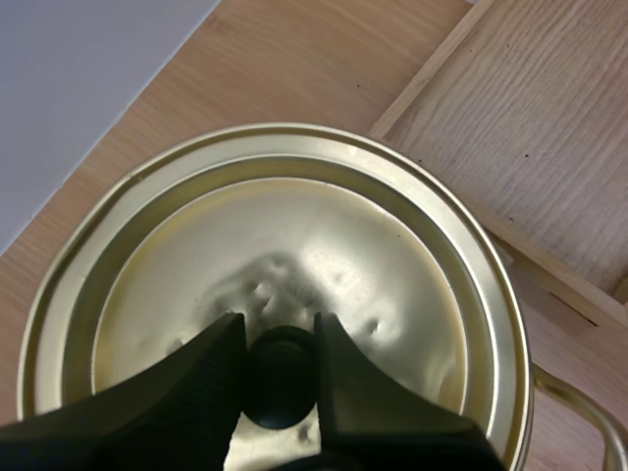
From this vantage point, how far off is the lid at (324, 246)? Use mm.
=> 144
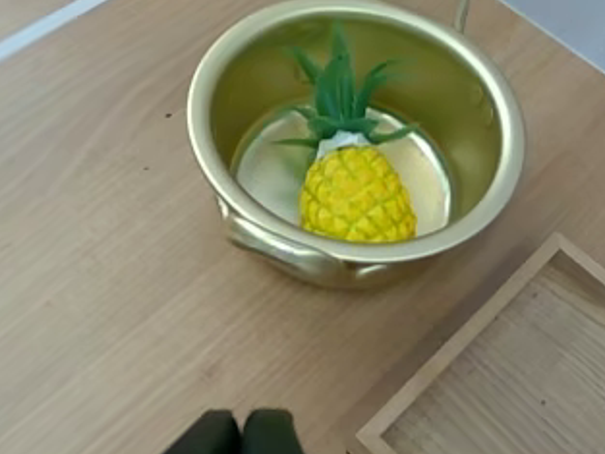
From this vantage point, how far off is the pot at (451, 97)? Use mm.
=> 415
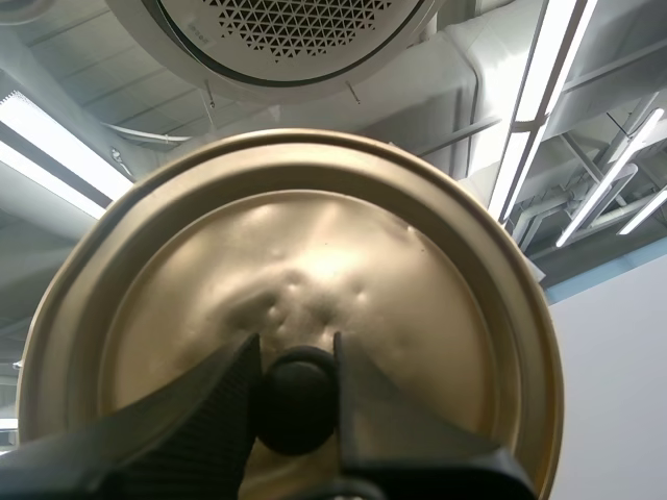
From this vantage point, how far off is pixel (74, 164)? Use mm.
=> 1364
